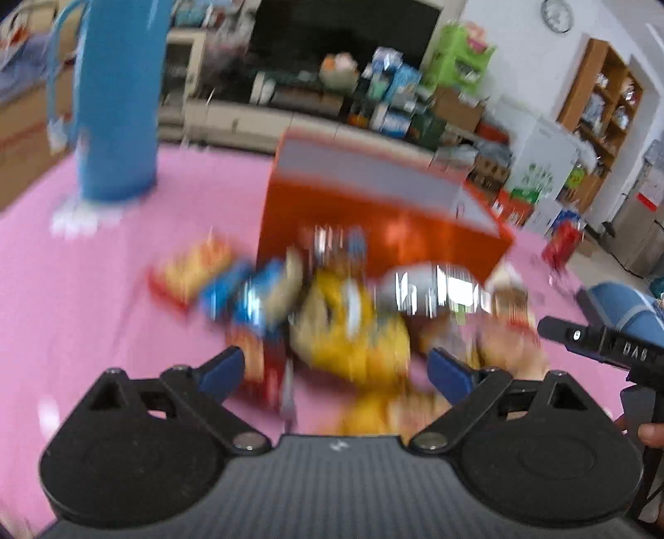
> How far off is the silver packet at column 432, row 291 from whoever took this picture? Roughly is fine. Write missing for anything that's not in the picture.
237 mm
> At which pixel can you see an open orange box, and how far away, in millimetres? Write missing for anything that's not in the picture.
column 386, row 231, 302 mm
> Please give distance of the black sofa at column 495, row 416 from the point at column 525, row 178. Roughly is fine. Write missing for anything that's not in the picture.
missing
